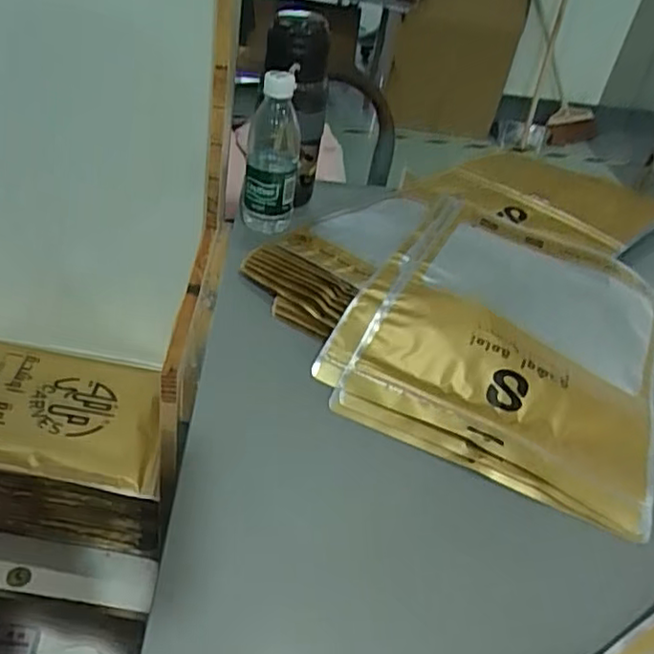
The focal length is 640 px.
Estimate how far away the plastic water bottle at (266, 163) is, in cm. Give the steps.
Edges: (286, 71), (263, 234)
True span ≈ 18.5 cm
Apparent span = √((286 − 263)² + (234 − 71)²) = 165 px
Distance = focal length × true span / apparent span = 640 × 18.5 / 165 = 71.8 cm
